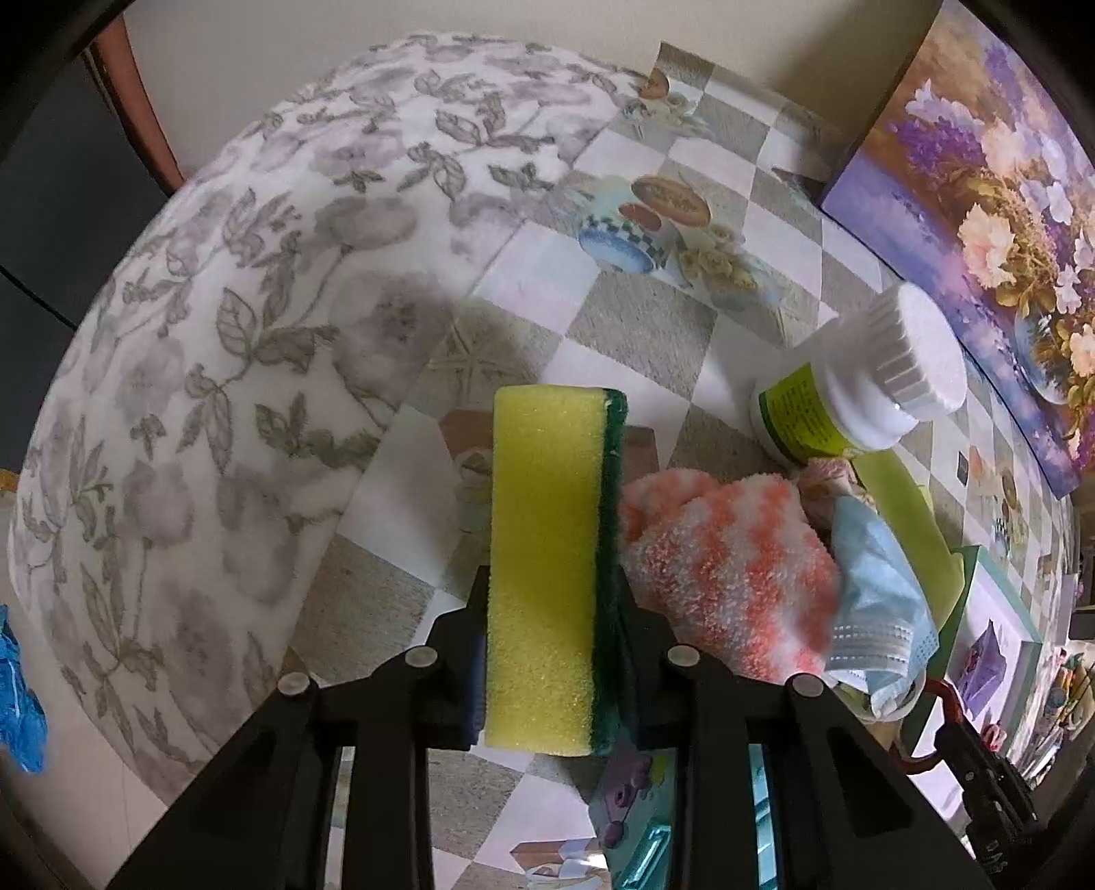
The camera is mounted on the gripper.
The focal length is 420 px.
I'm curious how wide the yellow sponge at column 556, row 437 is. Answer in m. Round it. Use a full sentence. Side to side, the width of the yellow sponge at column 556, row 437 is about 0.03 m.
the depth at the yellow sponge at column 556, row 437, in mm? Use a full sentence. The yellow sponge at column 556, row 437 lies at roughly 93 mm from the camera.
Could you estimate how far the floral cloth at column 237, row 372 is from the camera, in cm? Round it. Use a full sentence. The distance from the camera to the floral cloth at column 237, row 372 is 17 cm.
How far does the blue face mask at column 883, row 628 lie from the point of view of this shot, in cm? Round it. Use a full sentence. From the viewpoint of this photo, the blue face mask at column 883, row 628 is 8 cm away.
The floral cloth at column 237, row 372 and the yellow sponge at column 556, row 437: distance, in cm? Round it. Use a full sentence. The Euclidean distance from the floral cloth at column 237, row 372 to the yellow sponge at column 556, row 437 measures 18 cm.
